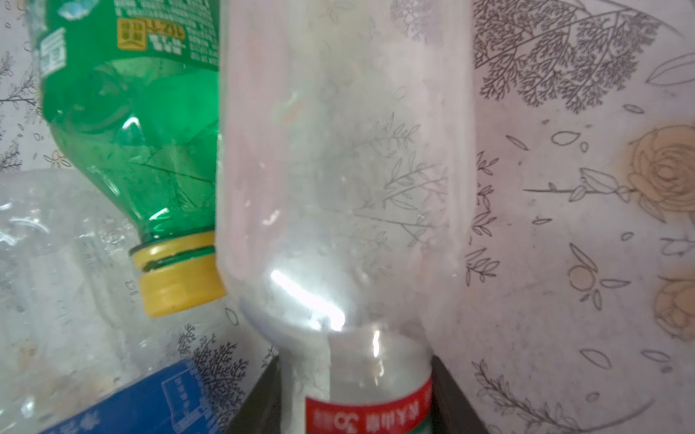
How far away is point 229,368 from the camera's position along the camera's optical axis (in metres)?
0.135

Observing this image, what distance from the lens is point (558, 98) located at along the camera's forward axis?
10.5 cm

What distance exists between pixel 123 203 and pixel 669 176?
17.2cm

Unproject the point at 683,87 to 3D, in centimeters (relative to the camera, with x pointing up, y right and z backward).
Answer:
(3.9, 10.9, -9.6)

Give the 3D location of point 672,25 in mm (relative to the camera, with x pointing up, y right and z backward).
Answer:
(59, 108, -97)

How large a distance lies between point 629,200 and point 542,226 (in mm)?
27

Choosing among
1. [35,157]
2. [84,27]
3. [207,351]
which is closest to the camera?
[84,27]

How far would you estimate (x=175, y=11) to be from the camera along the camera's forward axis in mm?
90

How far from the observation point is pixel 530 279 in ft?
0.348

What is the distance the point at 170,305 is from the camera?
0.310ft

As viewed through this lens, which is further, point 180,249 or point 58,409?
point 58,409

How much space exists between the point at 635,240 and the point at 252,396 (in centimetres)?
12.2

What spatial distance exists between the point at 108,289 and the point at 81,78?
0.338ft

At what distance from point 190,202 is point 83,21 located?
52 millimetres

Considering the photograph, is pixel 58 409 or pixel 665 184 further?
pixel 58 409

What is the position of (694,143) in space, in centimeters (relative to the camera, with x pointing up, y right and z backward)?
(2.2, 11.0, -9.5)

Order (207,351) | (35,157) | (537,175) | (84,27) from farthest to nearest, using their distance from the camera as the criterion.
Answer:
(35,157) → (207,351) → (537,175) → (84,27)

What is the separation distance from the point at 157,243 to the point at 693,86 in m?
0.172

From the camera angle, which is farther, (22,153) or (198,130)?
(22,153)

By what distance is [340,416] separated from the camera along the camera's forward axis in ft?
0.226

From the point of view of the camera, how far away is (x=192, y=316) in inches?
5.52

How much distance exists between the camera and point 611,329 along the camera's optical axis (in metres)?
0.100

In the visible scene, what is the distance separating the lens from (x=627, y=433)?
0.098 metres
